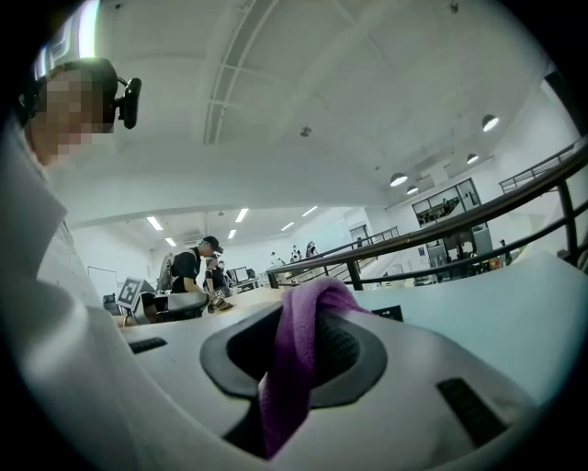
Q: Need depth of the point at (386,210) from the camera.
A: 5.52 metres.
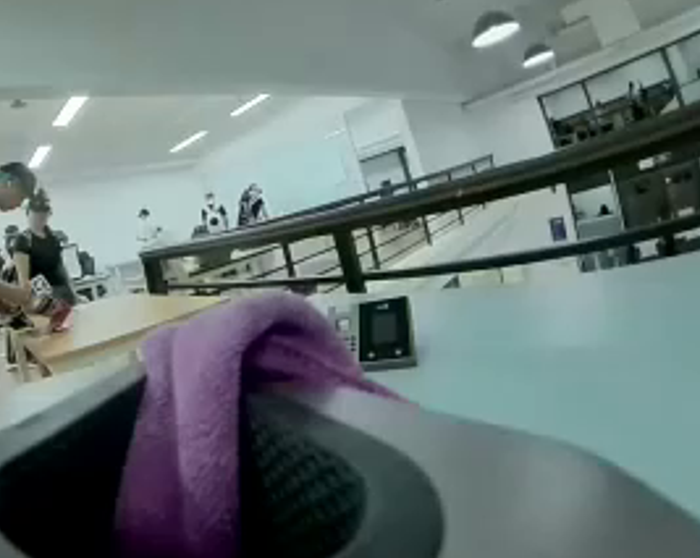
Q: Need depth of the point at (329,32) from the camera.
A: 3.42 metres.
